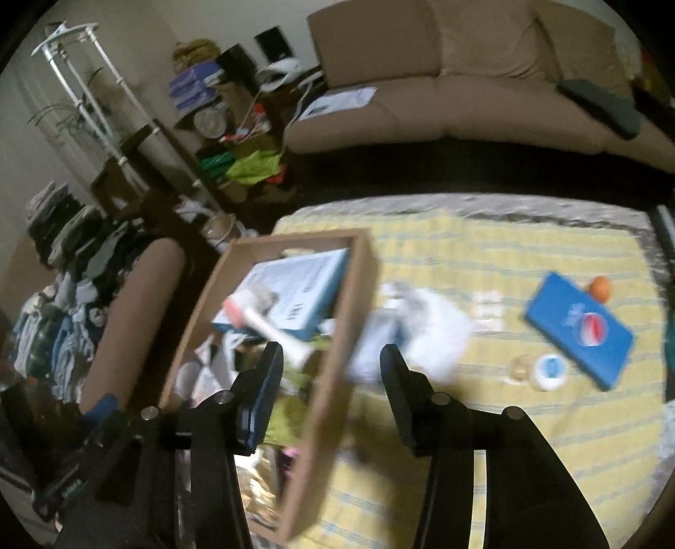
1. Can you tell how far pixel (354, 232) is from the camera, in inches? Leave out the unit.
12.1
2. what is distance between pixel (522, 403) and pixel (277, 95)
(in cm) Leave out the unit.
111.8
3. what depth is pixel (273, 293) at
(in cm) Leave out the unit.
31.1
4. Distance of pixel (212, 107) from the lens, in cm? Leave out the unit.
112.8
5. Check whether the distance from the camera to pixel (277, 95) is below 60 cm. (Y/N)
N.
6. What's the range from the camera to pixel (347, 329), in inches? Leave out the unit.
9.7
